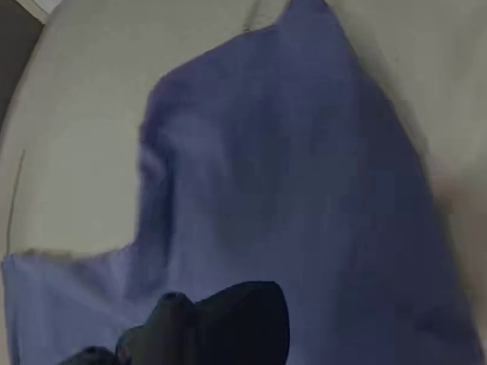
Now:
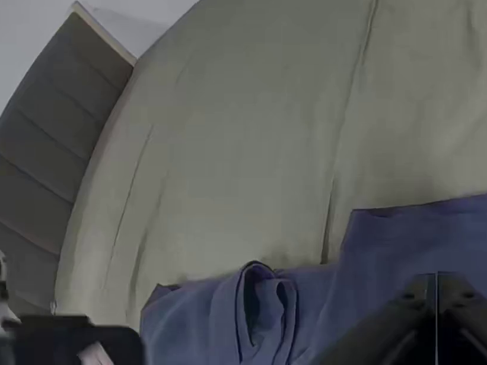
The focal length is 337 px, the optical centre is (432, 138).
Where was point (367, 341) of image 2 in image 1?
on the gripper
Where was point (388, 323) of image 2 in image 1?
on the gripper
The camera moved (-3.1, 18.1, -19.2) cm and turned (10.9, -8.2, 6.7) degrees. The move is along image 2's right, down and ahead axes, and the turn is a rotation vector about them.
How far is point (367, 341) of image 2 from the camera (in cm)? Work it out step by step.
In image 1: it moves with the camera, so can't triangulate
Estimated depth ≈ 6.4 cm
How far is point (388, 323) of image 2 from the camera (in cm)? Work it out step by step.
In image 1: it moves with the camera, so can't triangulate
Estimated depth ≈ 7.2 cm
